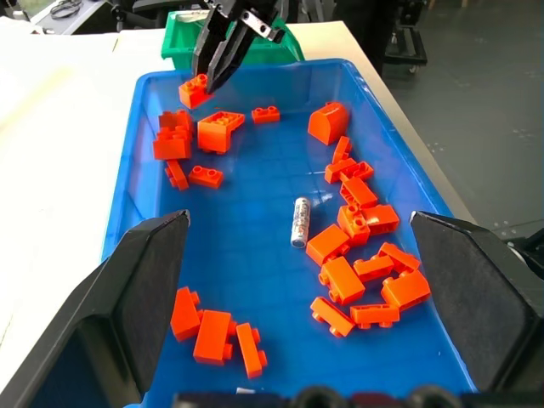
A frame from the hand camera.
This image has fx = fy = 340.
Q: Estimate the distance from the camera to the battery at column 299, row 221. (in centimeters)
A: 26.8
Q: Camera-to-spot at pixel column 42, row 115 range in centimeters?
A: 41.2
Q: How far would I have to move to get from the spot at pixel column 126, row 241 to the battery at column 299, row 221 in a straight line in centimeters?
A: 20.2
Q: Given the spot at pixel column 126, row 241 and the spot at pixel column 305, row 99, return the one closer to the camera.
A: spot at pixel column 126, row 241
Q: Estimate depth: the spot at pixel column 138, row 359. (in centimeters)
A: 6.6
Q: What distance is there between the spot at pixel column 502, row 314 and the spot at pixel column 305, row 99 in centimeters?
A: 36.1
